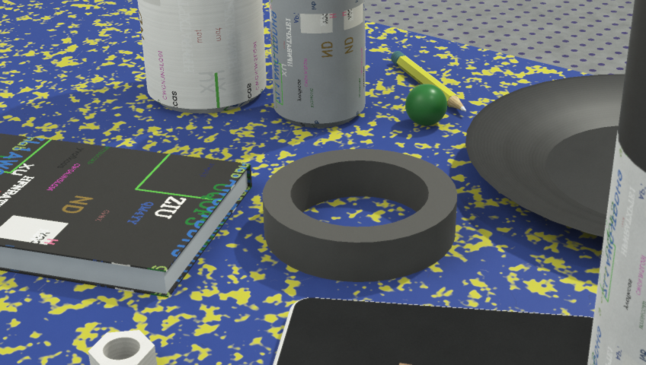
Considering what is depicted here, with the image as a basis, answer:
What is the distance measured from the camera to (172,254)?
525 mm

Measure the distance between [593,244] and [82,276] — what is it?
273 millimetres

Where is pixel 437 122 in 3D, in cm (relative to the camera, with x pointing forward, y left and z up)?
(68.8, -7.7, 4.1)

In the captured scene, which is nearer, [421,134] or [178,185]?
[178,185]

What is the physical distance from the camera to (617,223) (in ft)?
1.048

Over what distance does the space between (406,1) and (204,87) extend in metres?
2.912

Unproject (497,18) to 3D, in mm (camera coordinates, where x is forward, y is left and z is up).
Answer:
(3366, -574, 539)

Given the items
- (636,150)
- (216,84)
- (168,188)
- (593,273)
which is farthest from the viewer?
(216,84)

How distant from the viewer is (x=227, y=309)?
50.9 centimetres

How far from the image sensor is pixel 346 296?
517 mm

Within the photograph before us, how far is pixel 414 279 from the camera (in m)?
0.530

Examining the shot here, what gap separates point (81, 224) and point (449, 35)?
277.7 centimetres

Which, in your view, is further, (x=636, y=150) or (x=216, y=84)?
(x=216, y=84)

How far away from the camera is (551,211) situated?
0.554 meters

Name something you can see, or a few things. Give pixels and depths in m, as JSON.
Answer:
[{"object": "pencil", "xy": [425, 78], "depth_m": 0.746}]

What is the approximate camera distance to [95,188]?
0.589 metres

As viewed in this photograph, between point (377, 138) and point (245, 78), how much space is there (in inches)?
4.20

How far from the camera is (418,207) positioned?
0.587m
